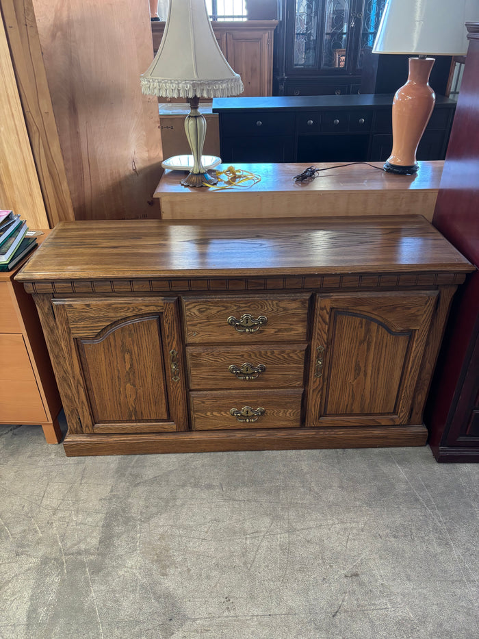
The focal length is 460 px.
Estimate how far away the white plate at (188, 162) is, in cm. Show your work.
Edge pixels: (161, 163), (221, 163)
Physical size ~ 24.8 cm
Size in pixels = 221 - 161 = 60 px
Depth = focal length * physical size / size in pixels = 460 * 24.8 / 60 = 190.1 cm
